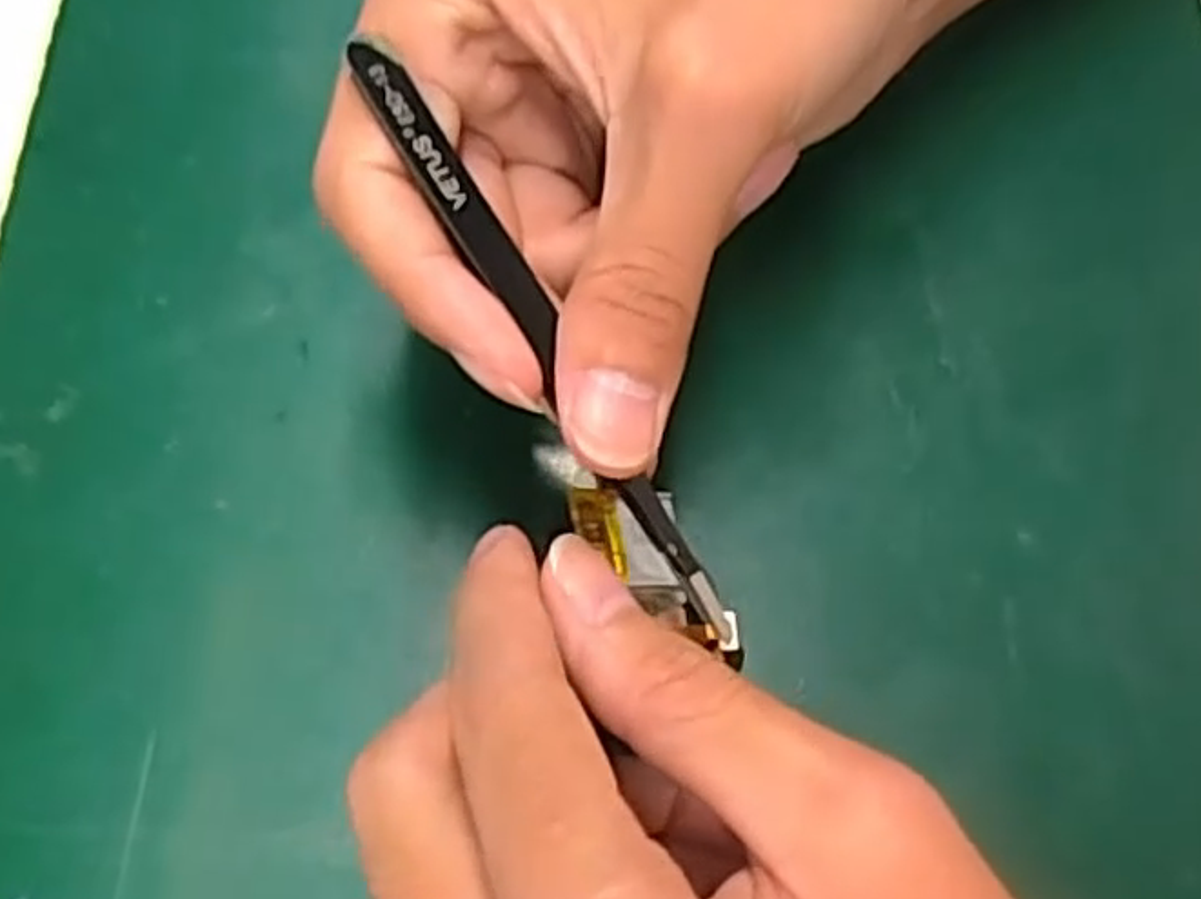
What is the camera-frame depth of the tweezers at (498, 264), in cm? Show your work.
Opposite edges: (355, 36), (715, 656)
Real span parallel to the image plane: about 12.3 cm
Apparent span = sqrt((715 - 355)^2 + (656 - 36)^2) = 717 px
Focal length: about 1150 px
Distance = focal length * real span / apparent span = 1150 * 12.3 / 717 = 19.7 cm
